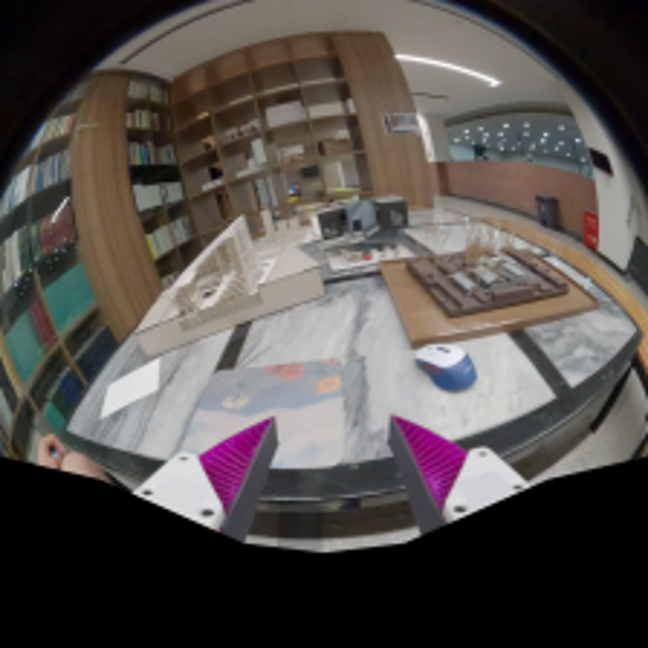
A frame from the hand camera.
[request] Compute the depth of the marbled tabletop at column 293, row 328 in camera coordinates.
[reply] 56.9 cm.
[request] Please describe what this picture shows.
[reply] A wide-angle view shows a gripper with two magenta-lined jaws facing a marbled table that holds architectural models and other items, with wooden bookshelves in the background.
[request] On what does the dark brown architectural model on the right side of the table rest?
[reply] It rests on a flat brown board.
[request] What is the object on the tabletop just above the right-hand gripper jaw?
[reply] A blue and white computer mouse.
